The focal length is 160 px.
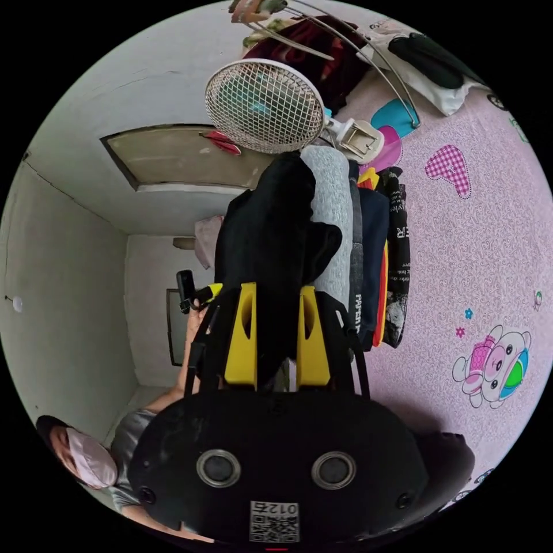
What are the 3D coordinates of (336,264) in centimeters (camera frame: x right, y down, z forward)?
(6.9, -2.2, 18.2)

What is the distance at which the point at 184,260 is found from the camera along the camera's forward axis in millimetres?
3187

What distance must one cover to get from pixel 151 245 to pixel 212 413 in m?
4.132

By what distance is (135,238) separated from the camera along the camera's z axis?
2.771m

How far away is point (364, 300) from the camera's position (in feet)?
0.743

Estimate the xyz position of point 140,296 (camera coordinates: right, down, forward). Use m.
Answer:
(-3.105, 0.297, 2.853)

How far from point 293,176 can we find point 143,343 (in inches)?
172.99

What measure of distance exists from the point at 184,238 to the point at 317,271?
3754 millimetres

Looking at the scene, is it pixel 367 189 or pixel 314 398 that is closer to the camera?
pixel 314 398

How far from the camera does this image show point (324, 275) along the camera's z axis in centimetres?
18.6

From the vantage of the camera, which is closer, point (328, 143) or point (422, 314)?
point (422, 314)

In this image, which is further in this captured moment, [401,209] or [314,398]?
[401,209]

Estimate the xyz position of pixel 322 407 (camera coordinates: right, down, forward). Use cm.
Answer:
(1.5, 4.2, 4.5)

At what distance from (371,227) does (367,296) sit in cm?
10.9

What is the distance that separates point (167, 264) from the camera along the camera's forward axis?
3068mm

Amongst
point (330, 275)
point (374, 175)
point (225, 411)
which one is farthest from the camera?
point (374, 175)

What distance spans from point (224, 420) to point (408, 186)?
0.390m

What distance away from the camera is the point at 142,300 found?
2871 mm

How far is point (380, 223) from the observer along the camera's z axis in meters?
0.222

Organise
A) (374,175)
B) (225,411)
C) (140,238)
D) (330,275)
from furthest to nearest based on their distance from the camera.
(140,238) → (374,175) → (330,275) → (225,411)

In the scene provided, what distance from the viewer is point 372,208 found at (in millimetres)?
224

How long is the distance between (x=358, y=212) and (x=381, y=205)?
0.052 m

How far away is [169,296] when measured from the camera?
3067mm
